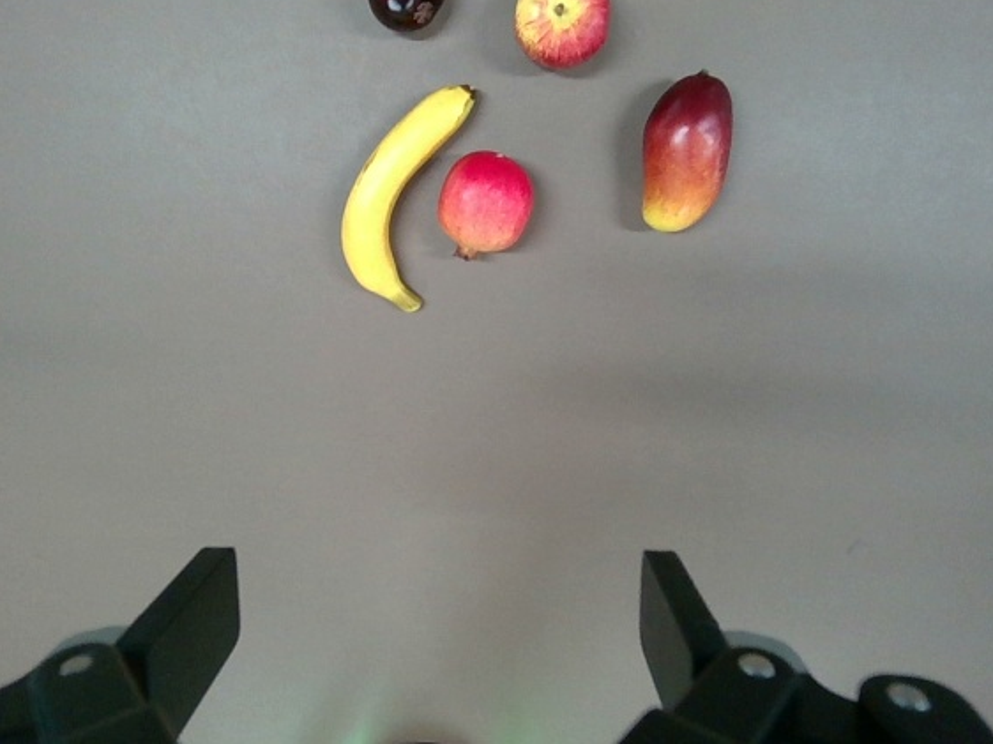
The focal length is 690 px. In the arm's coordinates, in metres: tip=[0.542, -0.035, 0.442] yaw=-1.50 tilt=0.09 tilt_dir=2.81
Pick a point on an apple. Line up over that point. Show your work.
Apple: at (566, 0)
Going straight down, the gripper lands at: (489, 311)
Error right in the image ~ 0.062 m
Error up in the image ~ 0.233 m
Image right, in the arm's axes = (cos(yaw), sin(yaw)) = (cos(-1.50), sin(-1.50)) = (0.071, -0.997)
Image up, in the arm's axes = (-sin(yaw), cos(yaw)) = (0.997, 0.071)
Move = error right * image right + error up * image up = 0.062 * (0.071, -0.997) + 0.233 * (0.997, 0.071) = (0.237, -0.045) m
Target = tip + move = (0.542, -0.035) + (0.237, -0.045) = (0.779, -0.080) m
Length of the move = sqrt(0.237**2 + (-0.045)**2) = 0.241 m
Already lined up (within 0.02 m)? 0.241 >= 0.02, so no
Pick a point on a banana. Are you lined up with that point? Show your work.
Banana: at (439, 115)
Going straight down, the gripper lands at: (489, 311)
Error right in the image ~ -0.035 m
Error up in the image ~ 0.162 m
Image right, in the arm's axes = (cos(yaw), sin(yaw)) = (cos(-1.50), sin(-1.50)) = (0.071, -0.997)
Image up, in the arm's axes = (-sin(yaw), cos(yaw)) = (0.997, 0.071)
Move = error right * image right + error up * image up = -0.035 * (0.071, -0.997) + 0.162 * (0.997, 0.071) = (0.159, 0.046) m
Target = tip + move = (0.542, -0.035) + (0.159, 0.046) = (0.701, 0.011) m
Length of the move = sqrt(0.159**2 + 0.046**2) = 0.166 m
Lined up (within 0.02 m)? 0.166 >= 0.02, so no
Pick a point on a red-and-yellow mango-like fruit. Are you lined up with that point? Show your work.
Red-and-yellow mango-like fruit: at (686, 138)
Going straight down, the gripper lands at: (489, 311)
Error right in the image ~ 0.153 m
Error up in the image ~ 0.138 m
Image right, in the arm's axes = (cos(yaw), sin(yaw)) = (cos(-1.50), sin(-1.50)) = (0.071, -0.997)
Image up, in the arm's axes = (-sin(yaw), cos(yaw)) = (0.997, 0.071)
Move = error right * image right + error up * image up = 0.153 * (0.071, -0.997) + 0.138 * (0.997, 0.071) = (0.148, -0.143) m
Target = tip + move = (0.542, -0.035) + (0.148, -0.143) = (0.690, -0.178) m
Length of the move = sqrt(0.148**2 + (-0.143)**2) = 0.206 m
Lined up (within 0.02 m)? 0.206 >= 0.02, so no
